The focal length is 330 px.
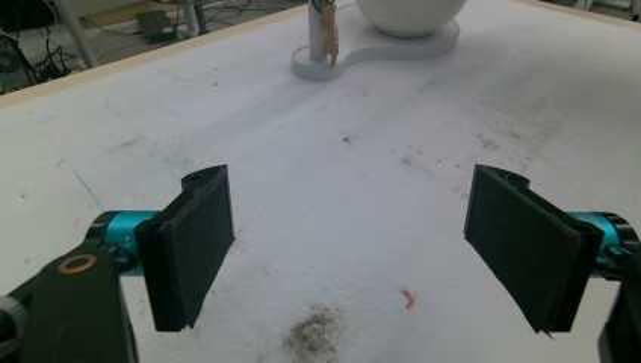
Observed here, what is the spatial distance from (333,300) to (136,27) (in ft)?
7.855

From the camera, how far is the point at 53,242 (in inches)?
7.62

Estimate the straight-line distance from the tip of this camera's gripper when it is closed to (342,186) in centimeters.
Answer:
11.9

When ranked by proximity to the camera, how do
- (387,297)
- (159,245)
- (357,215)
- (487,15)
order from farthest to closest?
(487,15)
(357,215)
(387,297)
(159,245)

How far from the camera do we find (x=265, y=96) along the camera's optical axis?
31.6 cm

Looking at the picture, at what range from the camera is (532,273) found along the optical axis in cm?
7.7

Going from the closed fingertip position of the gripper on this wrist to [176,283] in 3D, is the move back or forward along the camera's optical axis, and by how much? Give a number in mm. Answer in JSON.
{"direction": "back", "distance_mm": 43}

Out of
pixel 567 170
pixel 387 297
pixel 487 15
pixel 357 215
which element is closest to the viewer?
pixel 387 297

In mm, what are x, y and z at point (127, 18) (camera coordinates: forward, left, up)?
(2099, 1245, 1050)

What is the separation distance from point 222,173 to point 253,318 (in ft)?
0.321

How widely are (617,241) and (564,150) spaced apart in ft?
0.777

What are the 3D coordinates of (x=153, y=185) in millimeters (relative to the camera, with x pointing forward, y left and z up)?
(228, 117, -3)

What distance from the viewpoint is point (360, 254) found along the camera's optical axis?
7.59 inches

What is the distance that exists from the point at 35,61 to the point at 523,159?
2017 millimetres

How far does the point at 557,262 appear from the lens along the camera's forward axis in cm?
7.0

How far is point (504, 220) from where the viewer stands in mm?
88

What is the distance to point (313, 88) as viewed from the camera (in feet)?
1.080

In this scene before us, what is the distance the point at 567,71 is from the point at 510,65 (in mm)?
63

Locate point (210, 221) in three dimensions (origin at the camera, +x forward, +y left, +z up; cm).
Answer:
(8.8, 2.9, -1.1)

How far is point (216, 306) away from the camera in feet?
0.553

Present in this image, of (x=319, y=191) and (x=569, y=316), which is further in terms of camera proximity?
(x=319, y=191)

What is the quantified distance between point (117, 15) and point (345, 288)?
2534mm

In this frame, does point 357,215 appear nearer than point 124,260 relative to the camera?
No

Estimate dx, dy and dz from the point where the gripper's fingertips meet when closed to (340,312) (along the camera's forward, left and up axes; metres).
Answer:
(0.055, -0.001, -0.060)

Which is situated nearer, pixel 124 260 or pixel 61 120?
pixel 124 260

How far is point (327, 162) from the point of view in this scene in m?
0.250

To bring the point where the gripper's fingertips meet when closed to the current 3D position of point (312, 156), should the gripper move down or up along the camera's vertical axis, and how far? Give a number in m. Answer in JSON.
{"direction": "up", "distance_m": 0.027}
